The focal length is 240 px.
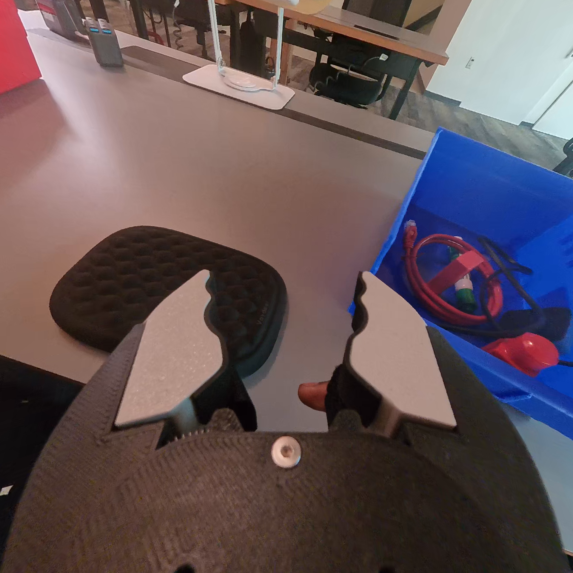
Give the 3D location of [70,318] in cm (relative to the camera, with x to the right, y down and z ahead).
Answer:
(-16.1, 2.4, 18.0)

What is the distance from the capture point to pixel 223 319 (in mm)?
197

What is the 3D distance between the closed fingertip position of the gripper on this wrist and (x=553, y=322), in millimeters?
262

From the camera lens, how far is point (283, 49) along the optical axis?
7.141ft

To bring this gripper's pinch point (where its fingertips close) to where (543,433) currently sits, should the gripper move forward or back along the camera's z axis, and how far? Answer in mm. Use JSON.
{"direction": "forward", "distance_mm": 65}

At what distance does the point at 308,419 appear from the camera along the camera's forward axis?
183 millimetres

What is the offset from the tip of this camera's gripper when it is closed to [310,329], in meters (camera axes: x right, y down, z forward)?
(0.023, 0.049, 0.083)

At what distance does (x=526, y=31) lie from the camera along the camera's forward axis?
2957 millimetres

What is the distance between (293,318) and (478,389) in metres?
0.171

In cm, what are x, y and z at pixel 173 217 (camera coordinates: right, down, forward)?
(-13.1, -8.1, 28.0)

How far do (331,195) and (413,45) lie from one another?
154.5 cm

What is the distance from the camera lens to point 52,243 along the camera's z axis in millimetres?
231

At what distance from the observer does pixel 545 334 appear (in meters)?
0.216

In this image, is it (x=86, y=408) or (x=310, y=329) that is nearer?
(x=86, y=408)

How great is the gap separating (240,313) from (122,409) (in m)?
0.142

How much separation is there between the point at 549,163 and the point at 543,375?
4.170 m

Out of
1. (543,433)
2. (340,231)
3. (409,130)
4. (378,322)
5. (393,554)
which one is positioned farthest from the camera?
(409,130)

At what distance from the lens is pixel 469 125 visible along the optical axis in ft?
10.440

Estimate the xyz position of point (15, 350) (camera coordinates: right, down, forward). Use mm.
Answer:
(-197, 46, 175)

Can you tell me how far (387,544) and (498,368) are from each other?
201 millimetres

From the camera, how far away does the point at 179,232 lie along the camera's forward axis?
24.5 cm

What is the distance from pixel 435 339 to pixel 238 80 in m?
0.702

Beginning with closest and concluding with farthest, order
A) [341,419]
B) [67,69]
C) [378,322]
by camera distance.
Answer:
[341,419], [378,322], [67,69]

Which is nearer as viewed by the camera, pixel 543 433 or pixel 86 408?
pixel 86 408

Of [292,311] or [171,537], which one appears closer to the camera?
[171,537]

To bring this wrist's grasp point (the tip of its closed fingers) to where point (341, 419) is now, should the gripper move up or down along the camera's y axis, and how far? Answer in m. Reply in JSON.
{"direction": "down", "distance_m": 0.041}

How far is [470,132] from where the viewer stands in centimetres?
301.3
